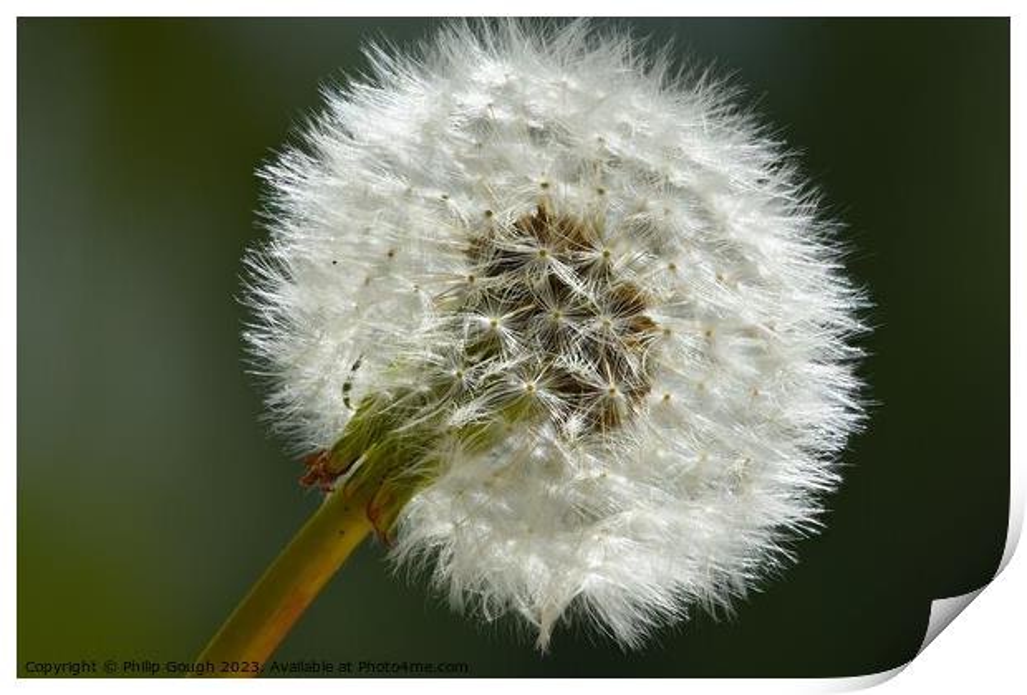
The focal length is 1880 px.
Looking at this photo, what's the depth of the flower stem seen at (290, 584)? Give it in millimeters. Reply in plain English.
The flower stem seen at (290, 584) sits about 130 mm away.
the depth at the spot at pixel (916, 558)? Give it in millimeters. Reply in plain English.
It's 167 mm away.
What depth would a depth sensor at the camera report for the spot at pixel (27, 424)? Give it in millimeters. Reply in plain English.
Its depth is about 158 mm.
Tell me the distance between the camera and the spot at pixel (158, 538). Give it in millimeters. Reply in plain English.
Close to 168 mm.
